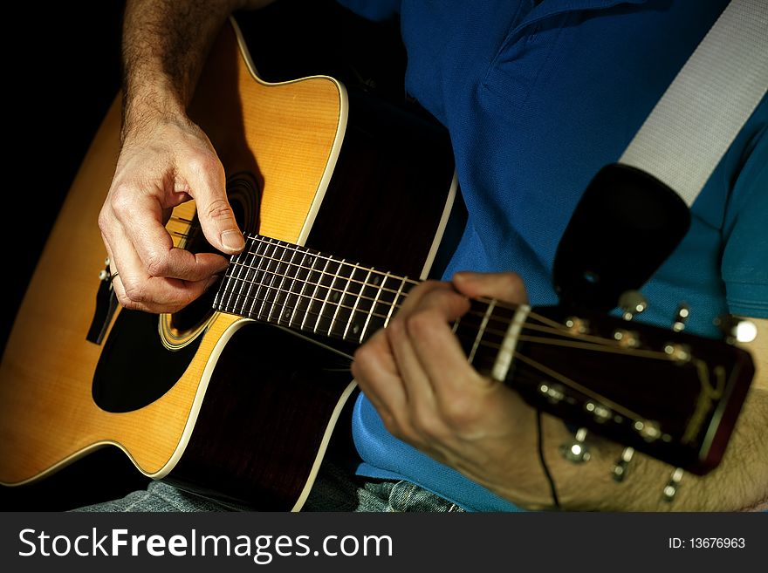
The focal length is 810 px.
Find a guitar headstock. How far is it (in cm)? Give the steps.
Location: (634, 382)
Edge pixels: (516, 347), (737, 413)
Span in pixels = √((737 - 516)² + (413 - 347)²) = 231 px
Real span ≈ 19.5 cm
Distance from the camera = focal length × real span / span in pixels = 810 × 19.5 / 231 = 68.4 cm
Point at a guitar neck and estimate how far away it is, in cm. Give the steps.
Location: (519, 349)
Edge pixels: (227, 270), (737, 410)
Span in pixels = √((737 - 227)² + (410 - 270)²) = 529 px
Real span ≈ 46.2 cm
Distance from the camera = focal length × real span / span in pixels = 810 × 46.2 / 529 = 70.7 cm
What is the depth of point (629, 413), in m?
0.681
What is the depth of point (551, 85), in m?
1.011
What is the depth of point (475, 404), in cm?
71.3
